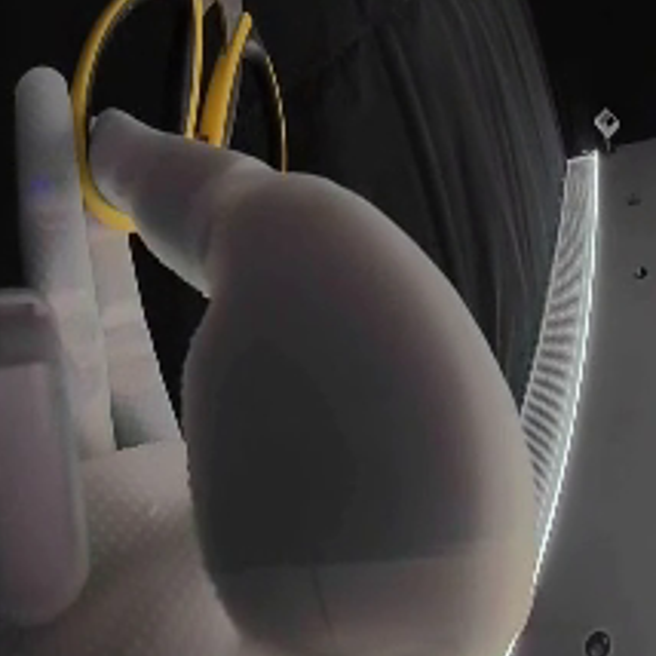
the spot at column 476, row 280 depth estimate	51 in.
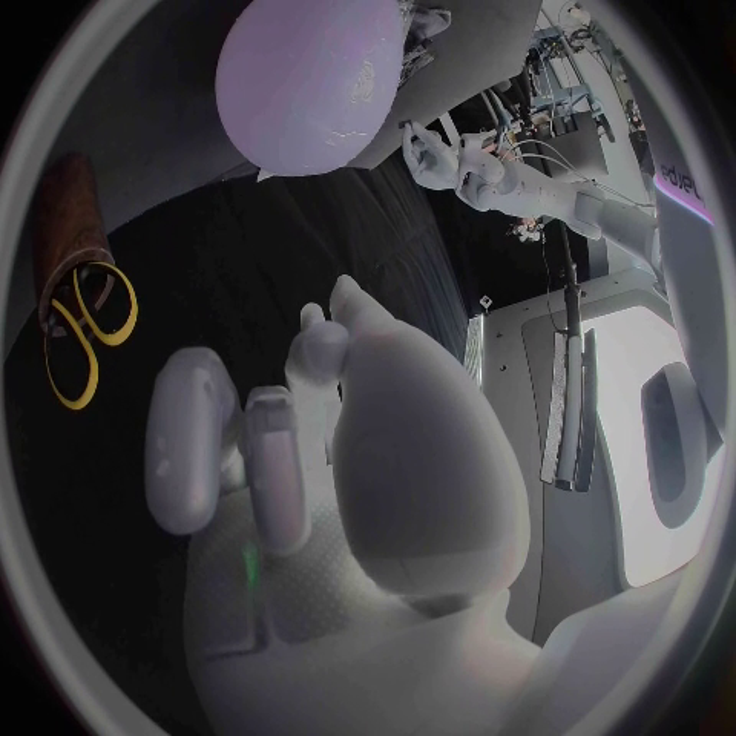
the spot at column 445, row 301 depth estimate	79 in.
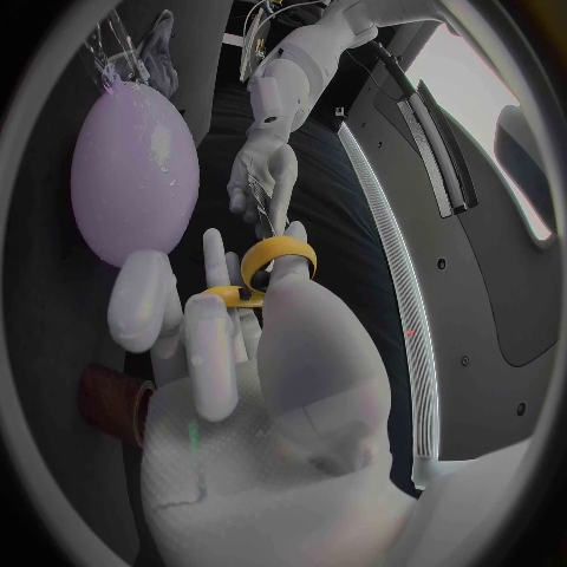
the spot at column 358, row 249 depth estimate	48 in.
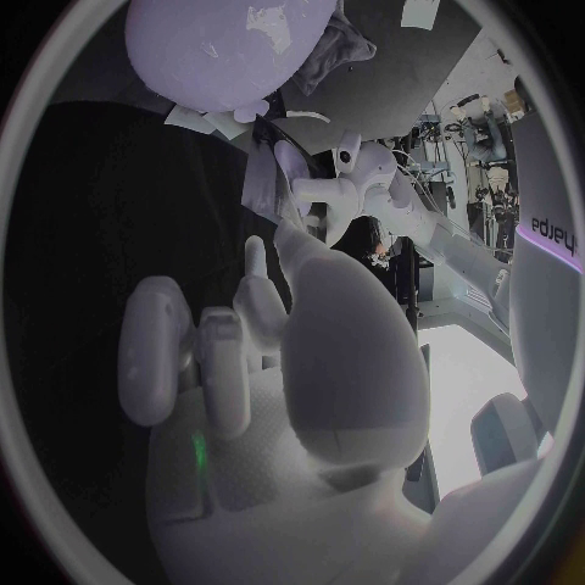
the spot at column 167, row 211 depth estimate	20 in.
